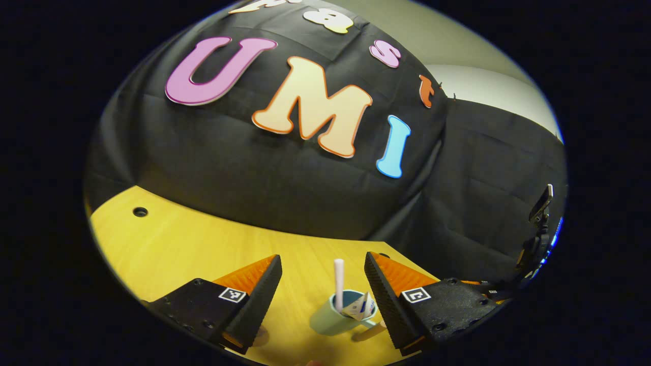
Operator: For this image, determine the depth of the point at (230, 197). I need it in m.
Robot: 0.416 m
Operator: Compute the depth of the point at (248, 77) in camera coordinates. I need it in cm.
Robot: 30.9 cm
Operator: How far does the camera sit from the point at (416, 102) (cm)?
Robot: 59.9 cm
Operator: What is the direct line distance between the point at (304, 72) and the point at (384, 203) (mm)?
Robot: 649 mm
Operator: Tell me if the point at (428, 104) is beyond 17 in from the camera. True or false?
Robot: true
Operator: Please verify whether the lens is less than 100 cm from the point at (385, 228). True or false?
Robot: true
